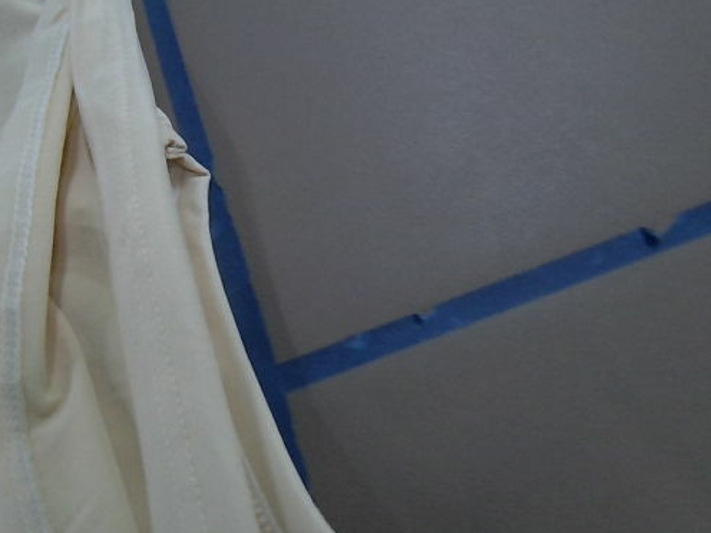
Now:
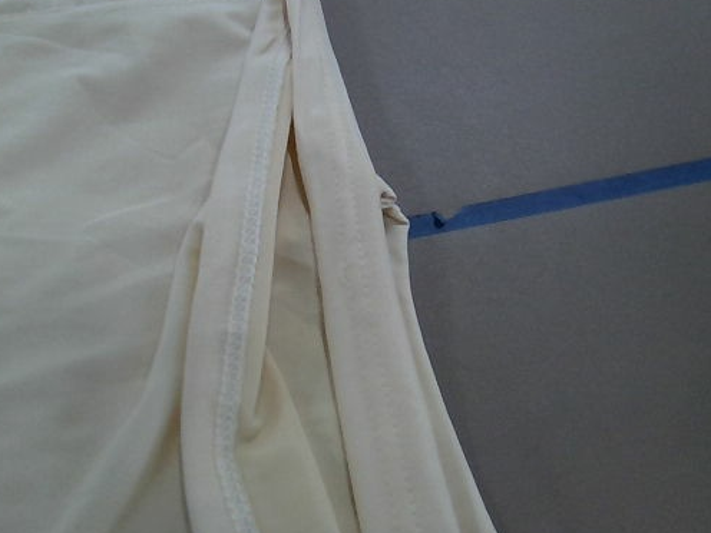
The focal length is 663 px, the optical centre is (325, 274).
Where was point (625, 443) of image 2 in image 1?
out of view
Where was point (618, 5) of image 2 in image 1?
out of view
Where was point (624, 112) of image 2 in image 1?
out of view
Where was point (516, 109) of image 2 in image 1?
[706, 80]
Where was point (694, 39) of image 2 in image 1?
out of view
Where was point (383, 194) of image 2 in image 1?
moved
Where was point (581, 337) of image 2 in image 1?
out of view
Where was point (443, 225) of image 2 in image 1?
[657, 244]
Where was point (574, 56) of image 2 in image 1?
out of view
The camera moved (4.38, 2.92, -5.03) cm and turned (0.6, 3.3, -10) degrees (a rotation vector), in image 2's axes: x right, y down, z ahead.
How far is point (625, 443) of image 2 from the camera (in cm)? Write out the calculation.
In image 1: out of view, so can't triangulate
Depth by eye ≈ 21.9 cm
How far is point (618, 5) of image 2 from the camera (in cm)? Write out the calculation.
In image 1: out of view, so can't triangulate
Depth by eye ≈ 30.3 cm
